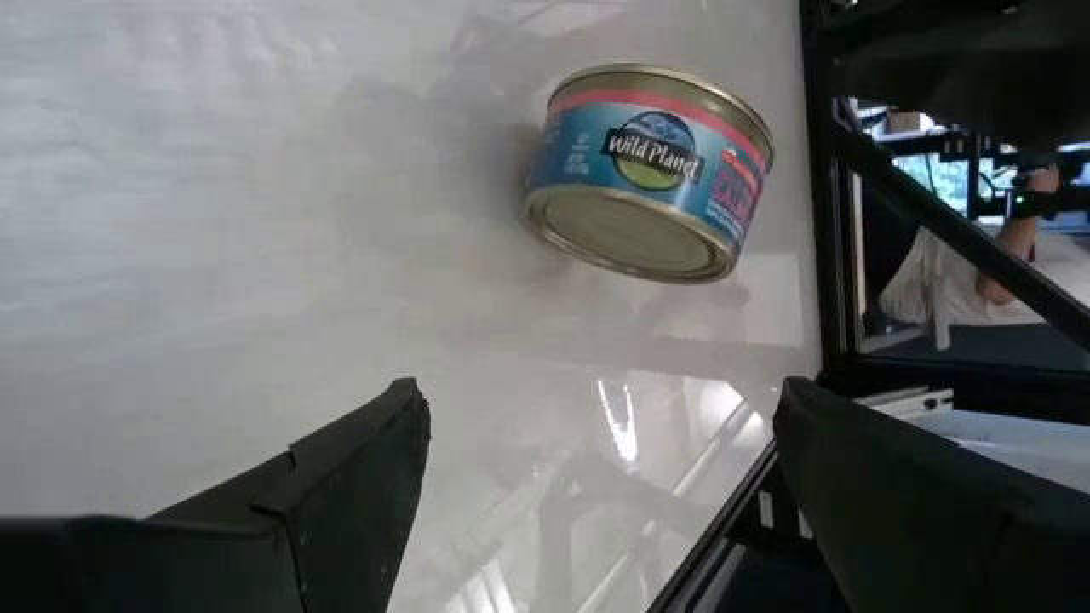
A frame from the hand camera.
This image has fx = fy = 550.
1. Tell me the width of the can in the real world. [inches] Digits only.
3.1
